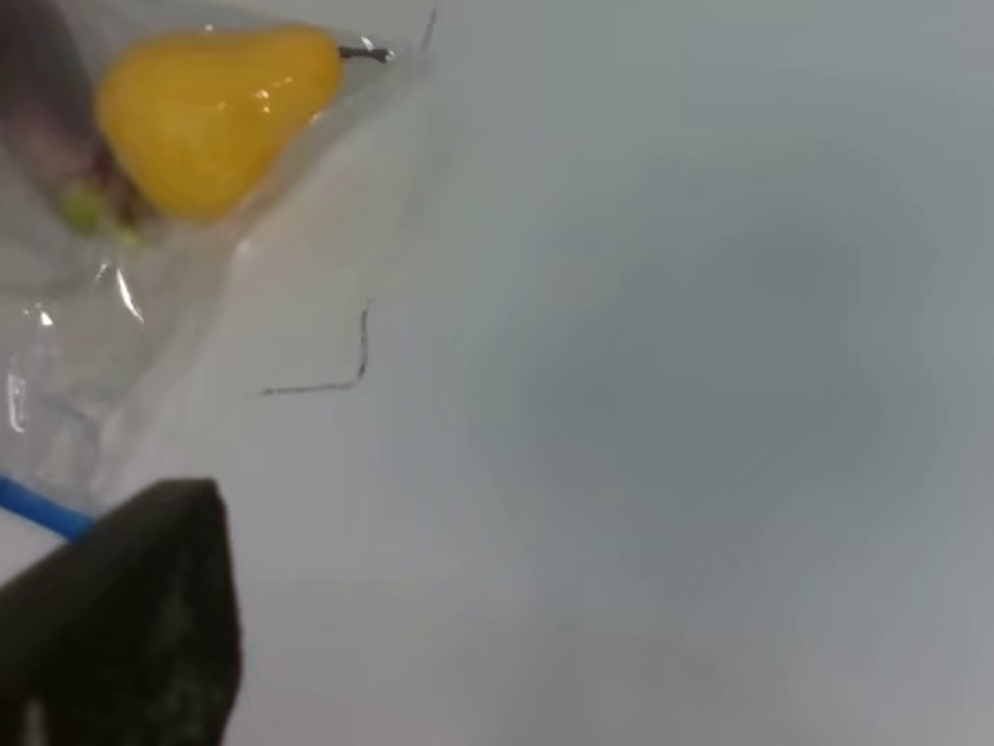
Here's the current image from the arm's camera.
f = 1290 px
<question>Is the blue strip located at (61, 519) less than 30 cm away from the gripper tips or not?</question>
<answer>No.</answer>
